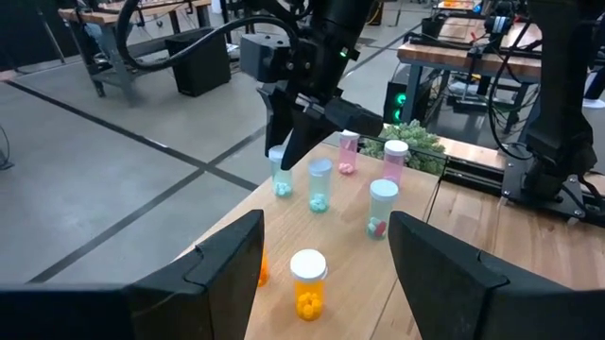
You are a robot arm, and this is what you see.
Looking at the image, the white cap @ column 307, row 263 is positioned relative to the pink bottle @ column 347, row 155 in this vertical direction: down.
Pushing the white cap @ column 307, row 263 to the pink bottle moves it, in depth from the camera, farther
In the image, the sideways direction toward the pink bottle for the gripper is right.
